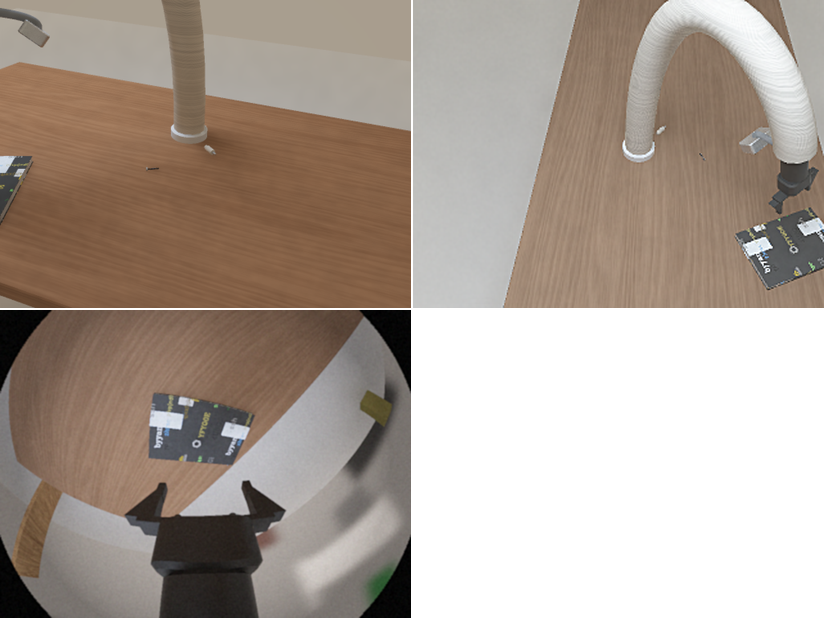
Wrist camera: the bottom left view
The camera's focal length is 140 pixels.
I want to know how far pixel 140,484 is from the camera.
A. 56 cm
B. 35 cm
B
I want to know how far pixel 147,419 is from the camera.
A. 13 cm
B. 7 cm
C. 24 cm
C
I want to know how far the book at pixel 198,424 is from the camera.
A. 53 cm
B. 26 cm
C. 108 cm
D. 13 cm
B
